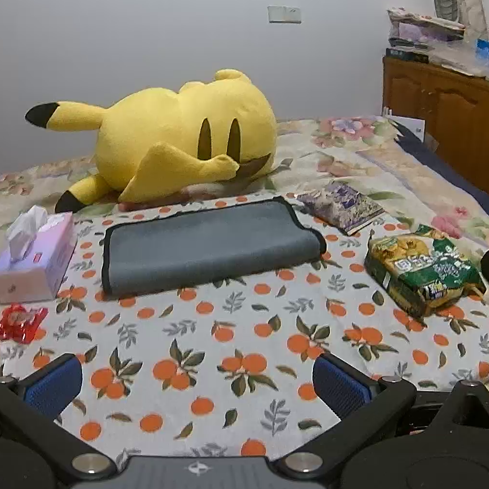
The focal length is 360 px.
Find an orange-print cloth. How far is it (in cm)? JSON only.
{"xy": [200, 369], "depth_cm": 34.1}
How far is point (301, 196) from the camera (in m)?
0.583
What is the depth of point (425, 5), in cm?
131.5
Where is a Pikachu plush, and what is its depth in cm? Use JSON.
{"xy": [160, 140], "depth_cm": 64.2}
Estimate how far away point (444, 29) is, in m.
1.157
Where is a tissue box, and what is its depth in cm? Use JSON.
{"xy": [33, 277], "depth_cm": 42.5}
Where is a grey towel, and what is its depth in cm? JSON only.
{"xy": [211, 245], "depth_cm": 49.5}
